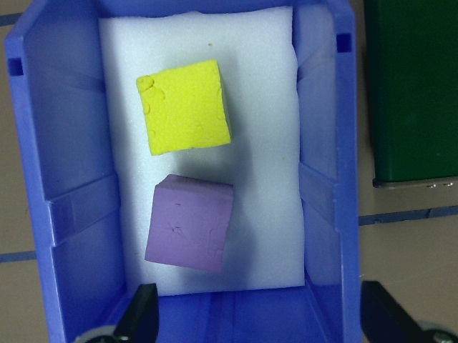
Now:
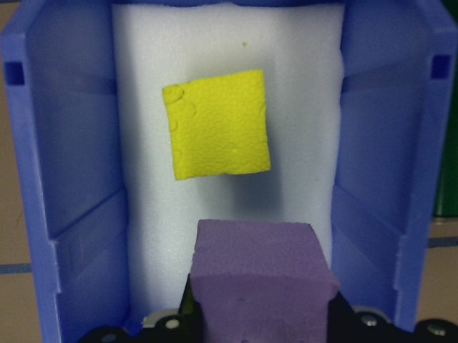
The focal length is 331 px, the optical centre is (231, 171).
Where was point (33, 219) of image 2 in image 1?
moved
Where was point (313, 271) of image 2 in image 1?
moved
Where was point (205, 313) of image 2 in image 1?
on the gripper
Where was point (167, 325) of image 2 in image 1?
on the gripper
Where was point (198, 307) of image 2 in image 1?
on the gripper
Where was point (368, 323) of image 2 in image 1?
on the gripper
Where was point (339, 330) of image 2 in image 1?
on the gripper
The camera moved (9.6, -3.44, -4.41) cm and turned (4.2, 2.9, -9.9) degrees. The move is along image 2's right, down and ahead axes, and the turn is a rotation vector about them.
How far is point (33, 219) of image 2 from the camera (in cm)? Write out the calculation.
In image 1: it moved, so can't triangulate
Estimated depth ≈ 14.4 cm
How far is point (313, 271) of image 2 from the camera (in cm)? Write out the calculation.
In image 1: it moved, so can't triangulate
Estimated depth ≈ 12.9 cm
